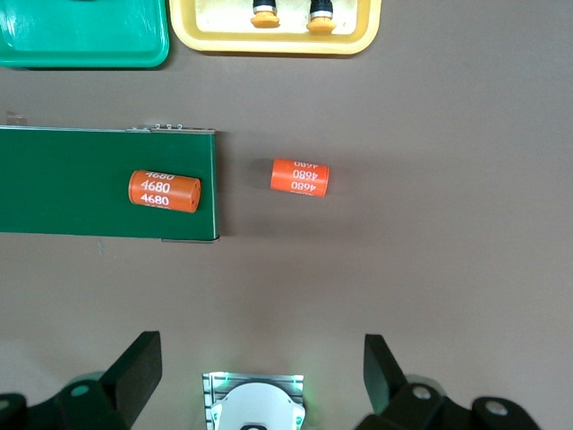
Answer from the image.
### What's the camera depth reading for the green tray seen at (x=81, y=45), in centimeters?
47.2 centimetres

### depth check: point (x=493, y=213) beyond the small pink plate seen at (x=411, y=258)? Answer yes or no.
no small pink plate visible

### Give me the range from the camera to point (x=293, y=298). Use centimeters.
61.2 centimetres

